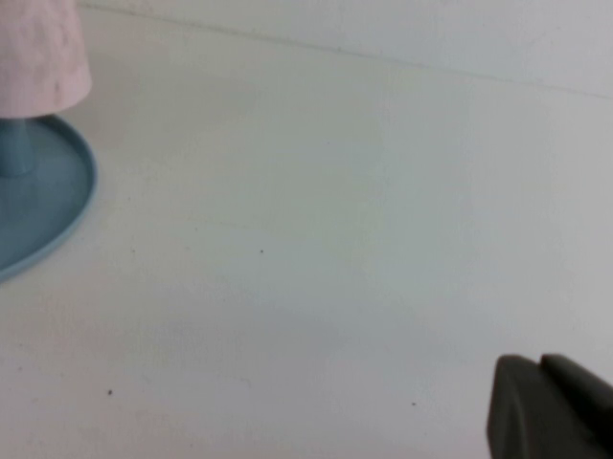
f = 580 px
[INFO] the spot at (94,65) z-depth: 462 millimeters
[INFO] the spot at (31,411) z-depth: 245 millimeters
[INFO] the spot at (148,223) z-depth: 342 millimeters
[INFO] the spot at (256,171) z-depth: 399 millimeters
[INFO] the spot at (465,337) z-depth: 323 millimeters
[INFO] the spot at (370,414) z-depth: 275 millimeters
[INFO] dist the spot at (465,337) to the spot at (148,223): 192 millimeters
